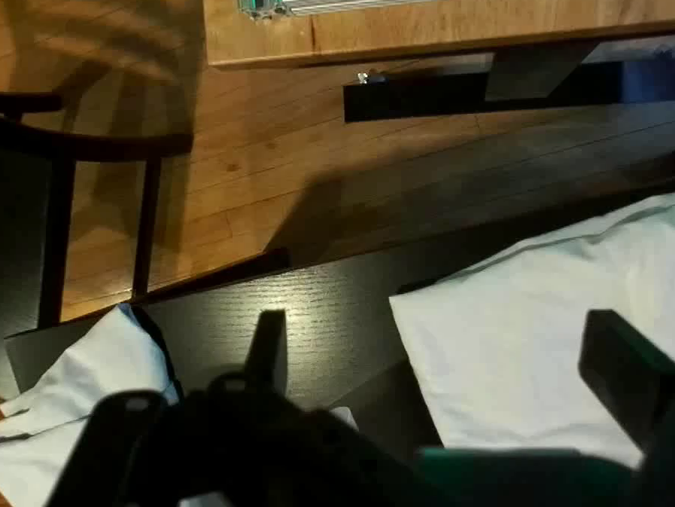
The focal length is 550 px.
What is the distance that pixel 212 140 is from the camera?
1.36 m

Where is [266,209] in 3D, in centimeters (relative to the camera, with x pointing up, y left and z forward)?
(10.8, 17.5, 135.0)

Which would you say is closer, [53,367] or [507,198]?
[53,367]

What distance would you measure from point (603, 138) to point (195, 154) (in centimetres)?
93.1

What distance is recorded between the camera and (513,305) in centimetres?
42.2

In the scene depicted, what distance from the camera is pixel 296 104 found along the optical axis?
4.246ft

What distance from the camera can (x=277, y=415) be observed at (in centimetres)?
10.1

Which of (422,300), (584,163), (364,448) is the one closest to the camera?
(364,448)

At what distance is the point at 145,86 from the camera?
4.584 ft

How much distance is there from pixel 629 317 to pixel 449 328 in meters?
0.13

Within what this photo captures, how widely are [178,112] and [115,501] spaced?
140.2 centimetres

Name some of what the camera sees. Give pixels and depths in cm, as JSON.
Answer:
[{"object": "black tabletop", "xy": [339, 316], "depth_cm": 47.7}]

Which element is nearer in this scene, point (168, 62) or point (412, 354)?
point (412, 354)

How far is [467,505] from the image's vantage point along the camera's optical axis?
0.256 feet

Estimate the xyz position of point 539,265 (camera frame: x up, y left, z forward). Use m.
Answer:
(-0.009, -0.150, 0.413)

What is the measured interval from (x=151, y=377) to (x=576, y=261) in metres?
0.38

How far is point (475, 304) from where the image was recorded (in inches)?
16.88

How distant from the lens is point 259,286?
49.1cm
